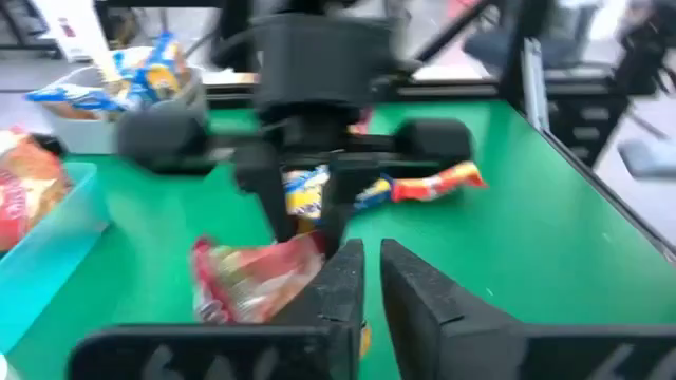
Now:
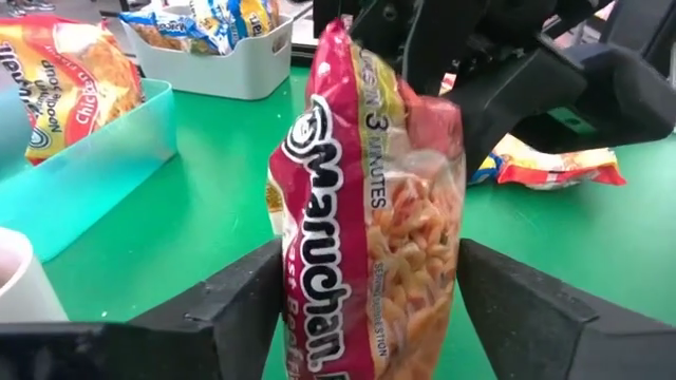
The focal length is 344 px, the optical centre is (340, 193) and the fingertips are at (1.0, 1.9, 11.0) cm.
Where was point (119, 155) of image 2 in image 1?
[57, 239]
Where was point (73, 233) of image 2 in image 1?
[27, 322]
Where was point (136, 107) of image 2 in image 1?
[66, 195]
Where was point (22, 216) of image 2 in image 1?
out of view
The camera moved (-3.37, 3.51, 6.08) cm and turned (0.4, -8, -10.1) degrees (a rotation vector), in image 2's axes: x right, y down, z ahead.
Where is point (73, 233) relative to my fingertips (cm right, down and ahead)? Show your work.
Same point in image 1: (27, 322)
Lens distortion: small
Without the rotation = (27, 322) rotated by (-0.4, 8, 10.1) degrees = (89, 264)
Shift in y = 264 - 233 = 31 px
Pixels from centre = 264 - 193 = 71 px
Depth = (focal length * move down - pixels from centre * move ahead) / shift = (344 * 3.51 - 71 * 6.08) / 31 = (1207.44 - 431.68) / 31 = 775.76 / 31 = 25.0 cm
Right of the camera: about -19.7 cm
Down from the camera: about 3.0 cm
Offset = (right, down, depth) - fingertips = (-19.7, 3.0, 25.0) - (1.0, 1.9, 11.0) = (-20.7, 1.1, 14.0) cm
Between the fingers? no
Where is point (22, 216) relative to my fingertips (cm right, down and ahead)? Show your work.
Same point in image 1: out of view, so can't triangulate
Depth: about 20.5 cm
Right of the camera: about -19.3 cm
Down from the camera: about 1.4 cm
Offset = (right, down, depth) - fingertips = (-19.3, 1.4, 20.5) - (1.0, 1.9, 11.0) = (-20.3, -0.5, 9.5) cm
Between the fingers? no
